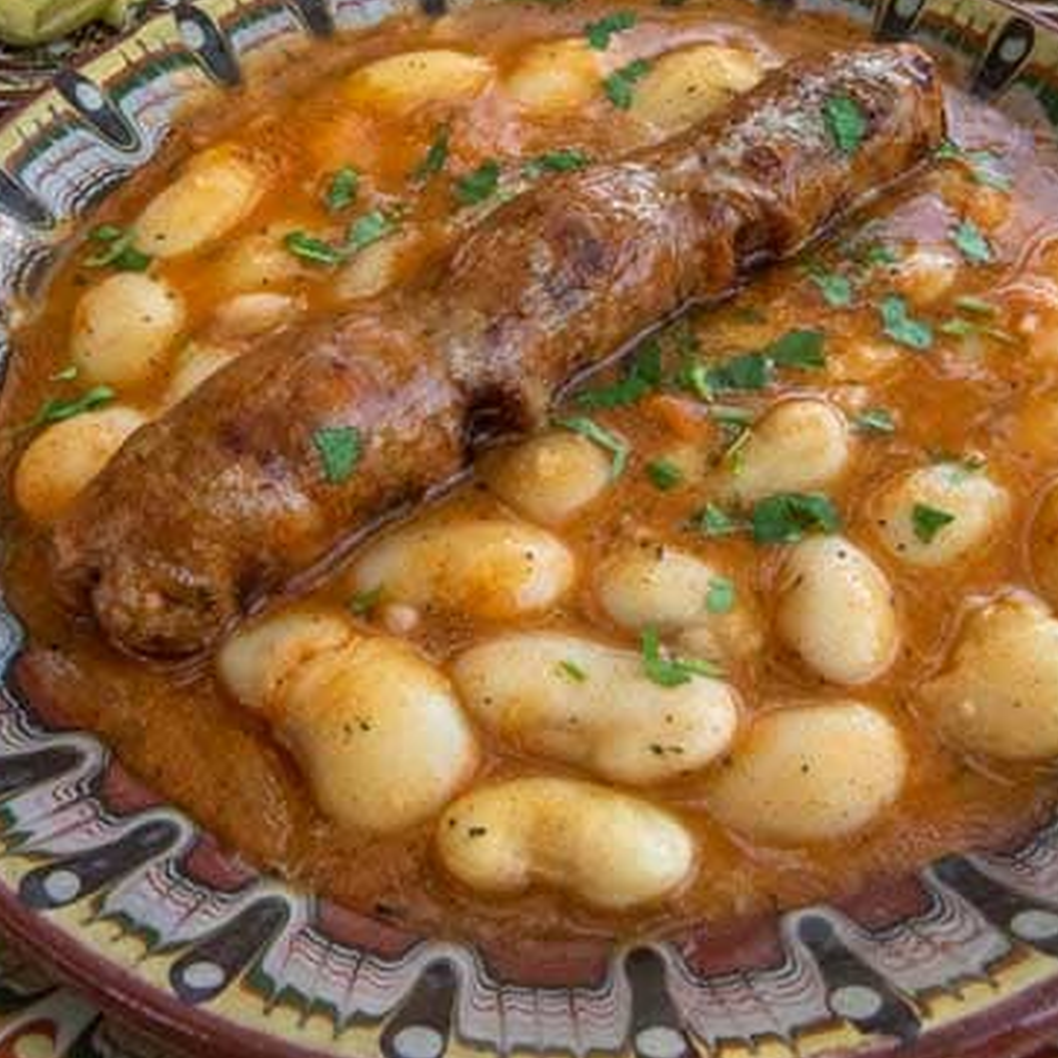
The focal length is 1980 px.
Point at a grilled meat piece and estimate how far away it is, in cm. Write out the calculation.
Location: (472, 349)
Edges: (65, 597), (930, 65)
Size in the image = sqrt((930 - 65)^2 + (597 - 65)^2) = 1016 px
True size: about 16.8 cm
Distance = focal length * true size / size in the image = 1980 * 16.8 / 1016 = 32.7 cm
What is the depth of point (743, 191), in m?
0.352
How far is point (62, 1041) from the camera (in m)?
0.263
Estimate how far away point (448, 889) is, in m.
0.283
